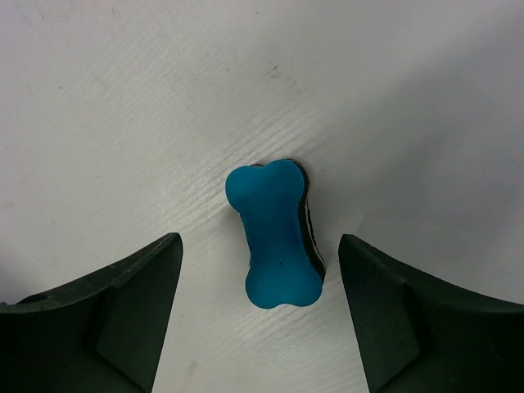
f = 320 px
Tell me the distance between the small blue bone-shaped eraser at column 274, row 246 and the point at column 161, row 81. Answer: Between the small blue bone-shaped eraser at column 274, row 246 and the point at column 161, row 81, the distance is 10.7 cm.
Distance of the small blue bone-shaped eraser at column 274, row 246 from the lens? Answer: From the viewpoint of this photo, the small blue bone-shaped eraser at column 274, row 246 is 14.8 cm away.
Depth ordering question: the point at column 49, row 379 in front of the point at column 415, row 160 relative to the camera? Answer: yes
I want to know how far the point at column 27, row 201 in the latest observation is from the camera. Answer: The camera is separated from the point at column 27, row 201 in the latest observation by 20.6 cm.
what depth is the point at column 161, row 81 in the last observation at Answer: From the look of it, the point at column 161, row 81 in the last observation is 17.3 cm from the camera.
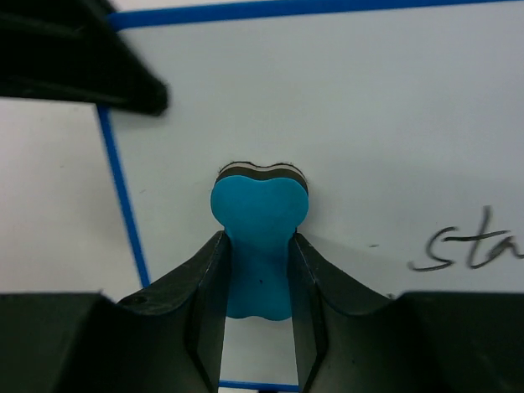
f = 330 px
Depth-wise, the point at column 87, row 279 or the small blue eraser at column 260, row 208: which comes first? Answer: Looking at the point at column 87, row 279 and the small blue eraser at column 260, row 208, the camera sits closer to the small blue eraser at column 260, row 208.
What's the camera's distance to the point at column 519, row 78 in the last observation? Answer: The estimated depth of the point at column 519, row 78 in the last observation from the camera is 12.6 cm.
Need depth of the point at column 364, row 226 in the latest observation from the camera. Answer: Looking through the camera, the point at column 364, row 226 in the latest observation is about 15.4 cm away.
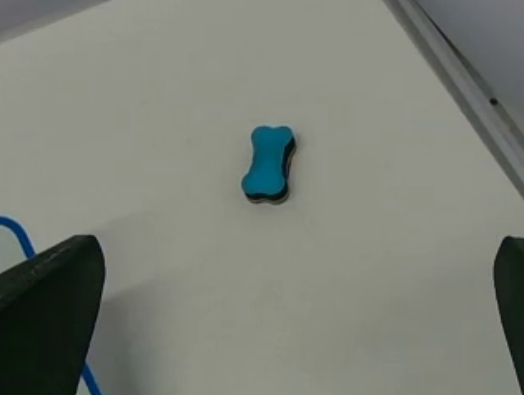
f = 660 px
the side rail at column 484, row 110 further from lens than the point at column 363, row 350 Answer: yes
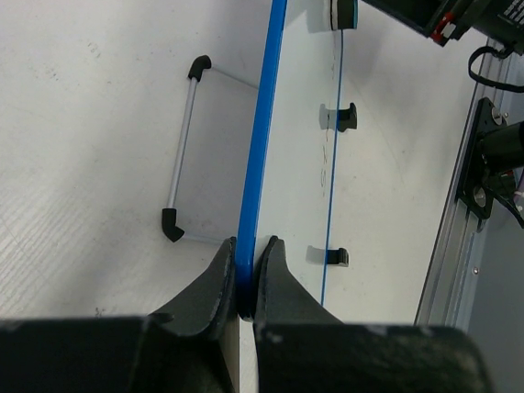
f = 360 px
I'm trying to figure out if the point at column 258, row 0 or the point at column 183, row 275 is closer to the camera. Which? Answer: Between the point at column 258, row 0 and the point at column 183, row 275, the one that comes first in depth is the point at column 183, row 275.
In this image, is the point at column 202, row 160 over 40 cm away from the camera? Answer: no
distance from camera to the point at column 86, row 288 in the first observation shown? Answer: The distance between the lens and the point at column 86, row 288 in the first observation shown is 8.3 cm.
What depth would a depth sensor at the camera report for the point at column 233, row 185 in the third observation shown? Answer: The picture puts the point at column 233, row 185 in the third observation shown at a depth of 59.5 cm.
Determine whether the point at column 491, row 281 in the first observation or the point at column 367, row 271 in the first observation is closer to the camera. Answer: Between the point at column 367, row 271 in the first observation and the point at column 491, row 281 in the first observation, the nearer to the camera turns out to be the point at column 367, row 271 in the first observation.
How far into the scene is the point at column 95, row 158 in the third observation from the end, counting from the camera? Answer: The range from the camera to the point at column 95, row 158 in the third observation from the end is 30.8 cm.
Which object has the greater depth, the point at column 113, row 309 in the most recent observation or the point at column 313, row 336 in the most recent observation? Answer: Looking at the point at column 113, row 309 in the most recent observation and the point at column 313, row 336 in the most recent observation, the one further back is the point at column 113, row 309 in the most recent observation.
